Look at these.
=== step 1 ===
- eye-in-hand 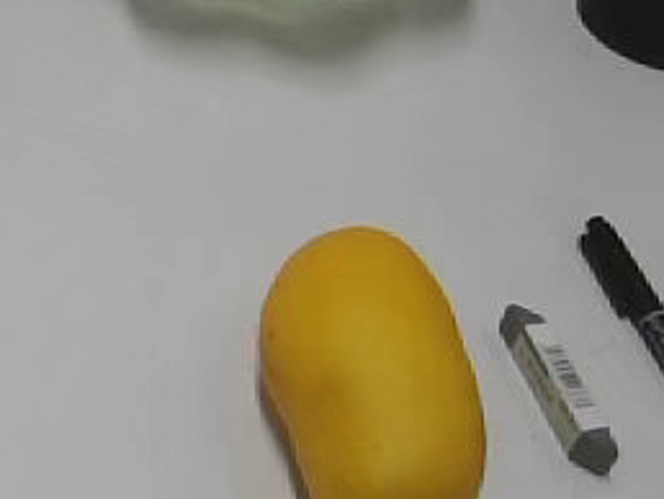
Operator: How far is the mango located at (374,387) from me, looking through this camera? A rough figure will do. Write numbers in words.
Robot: thirty-eight centimetres
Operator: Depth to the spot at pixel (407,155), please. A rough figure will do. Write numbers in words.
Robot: fifty-three centimetres
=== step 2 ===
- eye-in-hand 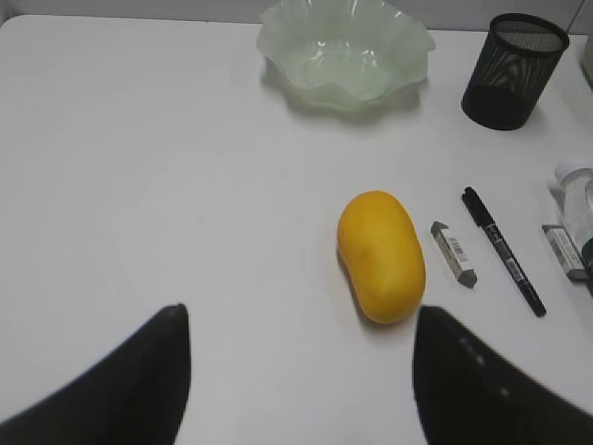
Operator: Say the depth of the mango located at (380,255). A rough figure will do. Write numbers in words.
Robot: thirty-eight centimetres
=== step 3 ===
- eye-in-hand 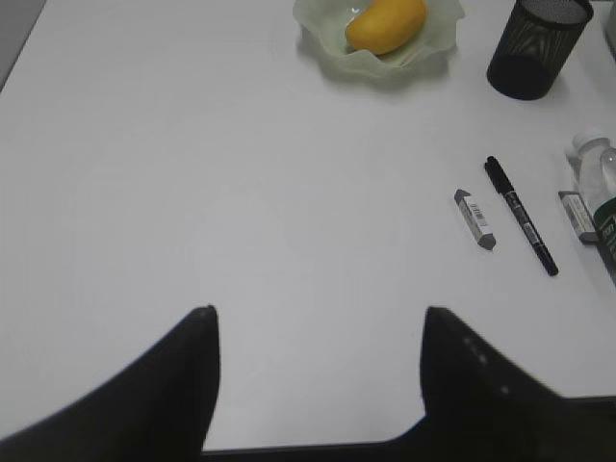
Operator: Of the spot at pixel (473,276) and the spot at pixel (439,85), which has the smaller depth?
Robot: the spot at pixel (473,276)
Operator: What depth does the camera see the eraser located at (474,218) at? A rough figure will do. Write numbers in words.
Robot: forty-five centimetres
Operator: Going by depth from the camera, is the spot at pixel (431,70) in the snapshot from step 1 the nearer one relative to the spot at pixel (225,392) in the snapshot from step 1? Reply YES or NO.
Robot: NO
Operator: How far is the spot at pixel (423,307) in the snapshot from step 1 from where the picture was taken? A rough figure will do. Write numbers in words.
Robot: forty-one centimetres
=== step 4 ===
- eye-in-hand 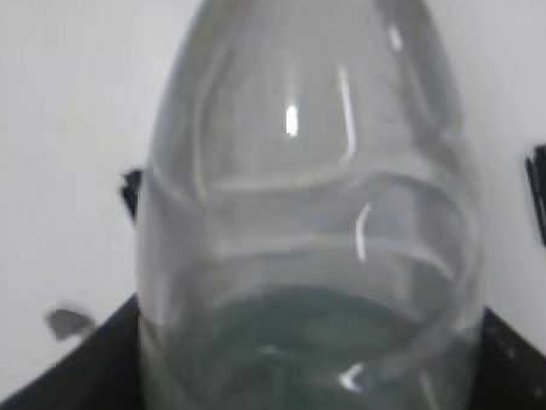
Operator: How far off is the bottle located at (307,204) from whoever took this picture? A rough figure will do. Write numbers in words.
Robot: twenty-six centimetres
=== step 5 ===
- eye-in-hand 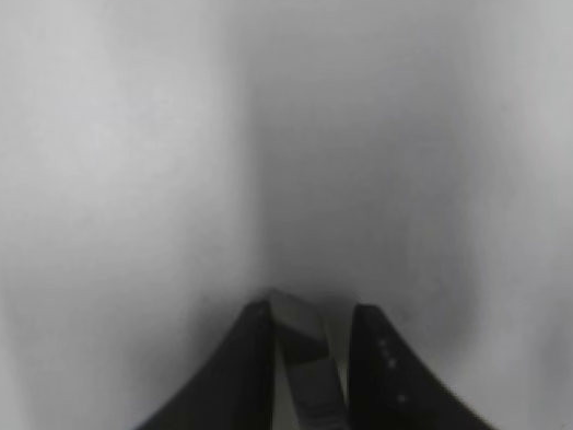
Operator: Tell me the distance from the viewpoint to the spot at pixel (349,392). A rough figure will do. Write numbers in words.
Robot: twelve centimetres
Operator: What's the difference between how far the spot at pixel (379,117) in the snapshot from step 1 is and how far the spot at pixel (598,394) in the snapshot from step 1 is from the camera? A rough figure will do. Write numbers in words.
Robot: eight centimetres
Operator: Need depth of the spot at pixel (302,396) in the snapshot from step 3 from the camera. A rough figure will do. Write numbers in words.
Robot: thirty-six centimetres
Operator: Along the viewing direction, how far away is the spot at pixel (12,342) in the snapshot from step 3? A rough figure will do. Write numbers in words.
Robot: thirty-seven centimetres
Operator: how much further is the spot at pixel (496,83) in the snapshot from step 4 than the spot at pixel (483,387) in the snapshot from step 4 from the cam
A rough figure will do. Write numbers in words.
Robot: sixteen centimetres
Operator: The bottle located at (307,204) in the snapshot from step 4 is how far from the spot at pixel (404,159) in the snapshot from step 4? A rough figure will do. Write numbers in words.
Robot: five centimetres
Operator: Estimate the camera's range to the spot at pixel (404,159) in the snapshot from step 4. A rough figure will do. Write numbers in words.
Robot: twenty-six centimetres
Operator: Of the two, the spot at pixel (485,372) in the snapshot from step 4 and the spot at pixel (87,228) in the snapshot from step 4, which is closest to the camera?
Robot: the spot at pixel (485,372) in the snapshot from step 4
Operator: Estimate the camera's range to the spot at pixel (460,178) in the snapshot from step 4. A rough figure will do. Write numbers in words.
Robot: twenty-six centimetres
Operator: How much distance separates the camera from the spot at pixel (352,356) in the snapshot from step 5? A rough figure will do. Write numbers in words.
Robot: eleven centimetres
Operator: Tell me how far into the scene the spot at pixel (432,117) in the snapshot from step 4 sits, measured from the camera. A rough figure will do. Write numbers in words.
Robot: twenty-five centimetres
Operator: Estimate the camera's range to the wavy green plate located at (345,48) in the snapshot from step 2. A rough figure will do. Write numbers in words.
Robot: sixty-four centimetres
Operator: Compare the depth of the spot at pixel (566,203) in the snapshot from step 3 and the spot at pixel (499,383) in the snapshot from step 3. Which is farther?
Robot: the spot at pixel (566,203) in the snapshot from step 3
